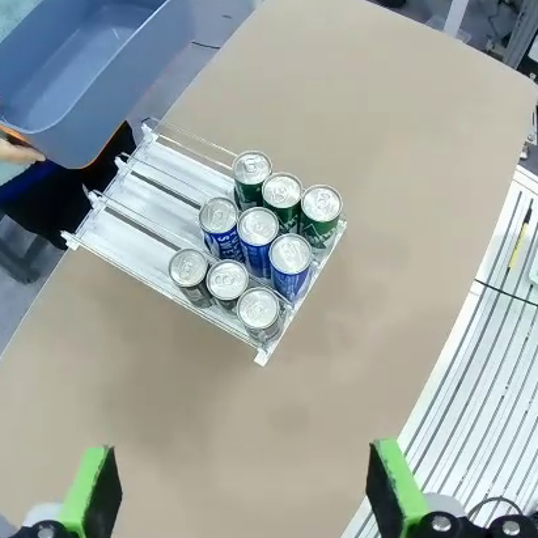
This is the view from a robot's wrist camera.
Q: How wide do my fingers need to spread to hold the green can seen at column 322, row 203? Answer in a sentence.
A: For the green can seen at column 322, row 203, the width is 4.6 cm.
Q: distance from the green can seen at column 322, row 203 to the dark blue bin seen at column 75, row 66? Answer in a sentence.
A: Going straight from the green can seen at column 322, row 203 to the dark blue bin seen at column 75, row 66 covers 38.2 cm.
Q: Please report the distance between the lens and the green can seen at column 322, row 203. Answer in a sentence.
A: The green can seen at column 322, row 203 sits 57.1 cm from the camera.
